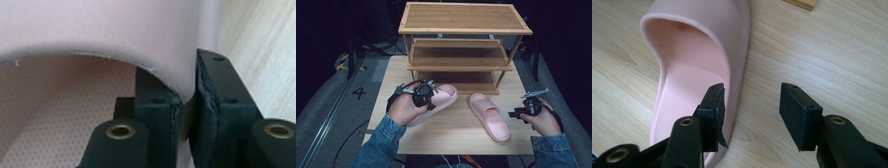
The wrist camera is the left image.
Depth comparison of the spot at column 295, row 5 and the spot at column 254, row 129: the farther is the spot at column 295, row 5.
When the spot at column 291, row 158 and the spot at column 282, row 77 are compared by camera distance, the farther is the spot at column 282, row 77.
The spot at column 274, row 105 lies at roughly 257 millimetres from the camera.
In camera coordinates, the spot at column 137, row 118 has a depth of 87 millimetres.
The camera is separated from the spot at column 233, row 35 by 263 millimetres.
